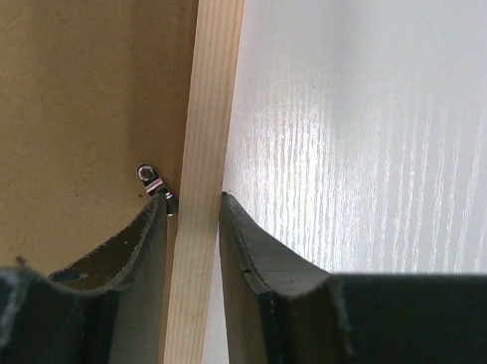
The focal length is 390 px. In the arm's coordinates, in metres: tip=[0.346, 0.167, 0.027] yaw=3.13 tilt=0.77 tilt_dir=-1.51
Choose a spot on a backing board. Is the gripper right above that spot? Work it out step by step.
Backing board: pixel (22, 68)
Going straight down, the gripper lands at: (192, 203)
Offset right in the image ≈ -0.066 m
Offset up in the image ≈ 0.052 m
Image right, in the arm's axes = (cos(yaw), sin(yaw)) = (cos(3.13), sin(3.13)) = (-1.000, 0.012)
Image up, in the arm's axes = (-sin(yaw), cos(yaw)) = (-0.012, -1.000)
Move = offset right × image right + offset up × image up = -0.066 × (-1.000, 0.012) + 0.052 × (-0.012, -1.000) = (0.065, -0.053) m
Goal = tip + move = (0.346, 0.167) + (0.065, -0.053) = (0.411, 0.114) m
Length of the move = √(0.065² + (-0.053)²) = 0.084 m
Lined up (within 0.02 m)? 0.084 ≥ 0.02, so no
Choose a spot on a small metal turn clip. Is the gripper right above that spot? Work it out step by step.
Small metal turn clip: pixel (151, 178)
Going straight down, the gripper lands at: (192, 203)
Offset right in the image ≈ -0.017 m
Offset up in the image ≈ 0.009 m
Image right, in the arm's axes = (cos(yaw), sin(yaw)) = (cos(3.13), sin(3.13)) = (-1.000, 0.012)
Image up, in the arm's axes = (-sin(yaw), cos(yaw)) = (-0.012, -1.000)
Move = offset right × image right + offset up × image up = -0.017 × (-1.000, 0.012) + 0.009 × (-0.012, -1.000) = (0.017, -0.009) m
Goal = tip + move = (0.346, 0.167) + (0.017, -0.009) = (0.363, 0.158) m
Length of the move = √(0.017² + (-0.009)²) = 0.019 m
Lined up (within 0.02 m)? 0.019 < 0.02, so yes
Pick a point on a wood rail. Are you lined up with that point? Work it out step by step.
Wood rail: pixel (216, 49)
Going straight down, the gripper lands at: (192, 203)
Offset right in the image ≈ 0.009 m
Offset up in the image ≈ 0.058 m
Image right, in the arm's axes = (cos(yaw), sin(yaw)) = (cos(3.13), sin(3.13)) = (-1.000, 0.012)
Image up, in the arm's axes = (-sin(yaw), cos(yaw)) = (-0.012, -1.000)
Move = offset right × image right + offset up × image up = 0.009 × (-1.000, 0.012) + 0.058 × (-0.012, -1.000) = (-0.010, -0.058) m
Goal = tip + move = (0.346, 0.167) + (-0.010, -0.058) = (0.336, 0.109) m
Length of the move = √((-0.010)² + (-0.058)²) = 0.059 m
Lined up (within 0.02 m)? 0.059 ≥ 0.02, so no
